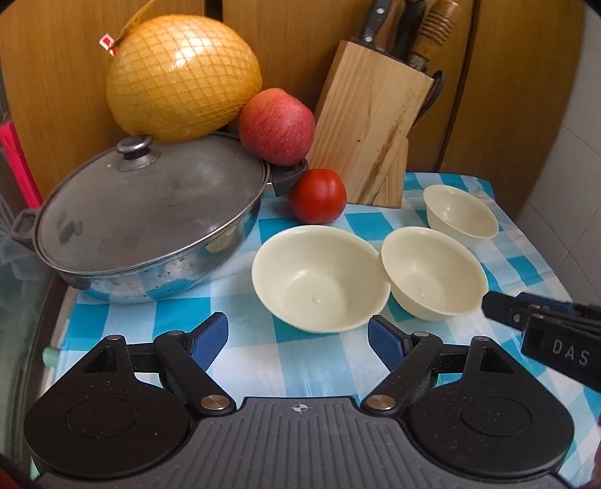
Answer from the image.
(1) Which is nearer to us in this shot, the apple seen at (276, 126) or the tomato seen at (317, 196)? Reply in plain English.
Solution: In this photo, of the apple seen at (276, 126) and the tomato seen at (317, 196), the one closer to the camera is the apple.
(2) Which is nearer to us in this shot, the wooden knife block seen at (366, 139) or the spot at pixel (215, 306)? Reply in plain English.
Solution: In this photo, of the wooden knife block seen at (366, 139) and the spot at pixel (215, 306), the one closer to the camera is the spot at pixel (215, 306).
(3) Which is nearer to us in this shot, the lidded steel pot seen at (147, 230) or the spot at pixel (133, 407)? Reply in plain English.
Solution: In this photo, of the lidded steel pot seen at (147, 230) and the spot at pixel (133, 407), the one closer to the camera is the spot at pixel (133, 407).
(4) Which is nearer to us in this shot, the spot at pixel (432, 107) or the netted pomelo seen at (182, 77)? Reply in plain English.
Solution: In this photo, of the spot at pixel (432, 107) and the netted pomelo seen at (182, 77), the one closer to the camera is the netted pomelo seen at (182, 77).
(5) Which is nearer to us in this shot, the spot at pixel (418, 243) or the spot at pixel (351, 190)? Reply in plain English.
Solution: In this photo, of the spot at pixel (418, 243) and the spot at pixel (351, 190), the one closer to the camera is the spot at pixel (418, 243).
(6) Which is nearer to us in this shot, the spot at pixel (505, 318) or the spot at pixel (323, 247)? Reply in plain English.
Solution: In this photo, of the spot at pixel (505, 318) and the spot at pixel (323, 247), the one closer to the camera is the spot at pixel (505, 318).
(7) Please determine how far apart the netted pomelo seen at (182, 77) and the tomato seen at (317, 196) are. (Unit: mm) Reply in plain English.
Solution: The tomato seen at (317, 196) lies at a distance from the netted pomelo seen at (182, 77) of about 191 millimeters.
